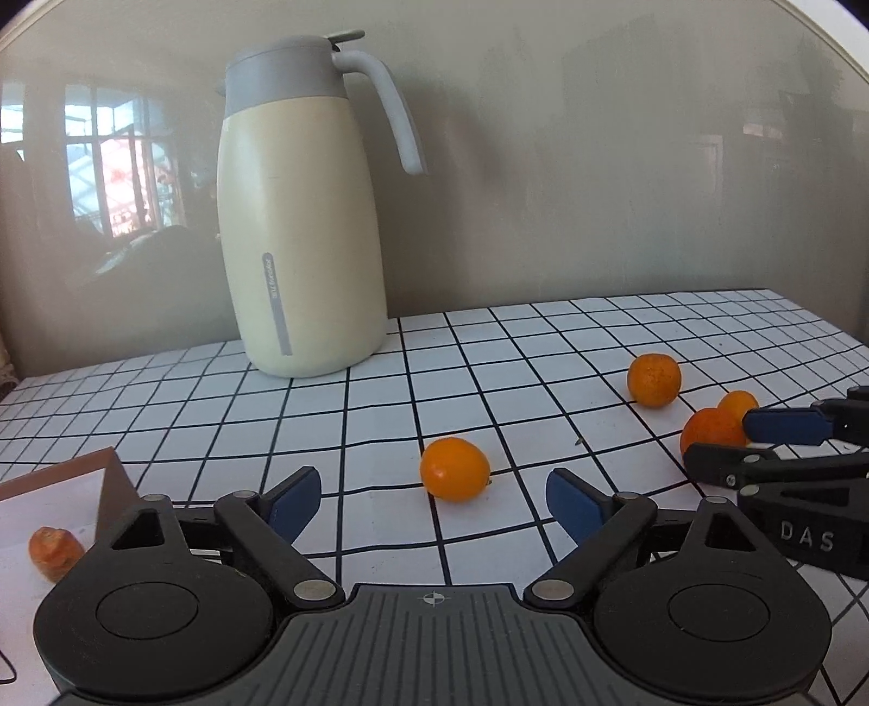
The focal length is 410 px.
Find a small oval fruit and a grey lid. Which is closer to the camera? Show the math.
Small oval fruit: at (455, 467), depth ≈ 18.5 cm
Grey lid: at (286, 76), depth ≈ 21.6 cm
Compare the depths: 18.5 < 21.6
Closer: small oval fruit
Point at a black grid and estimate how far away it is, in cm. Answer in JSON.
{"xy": [381, 413], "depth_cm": 26.9}
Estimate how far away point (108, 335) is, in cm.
40.3
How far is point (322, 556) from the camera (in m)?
0.17
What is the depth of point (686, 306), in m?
0.41
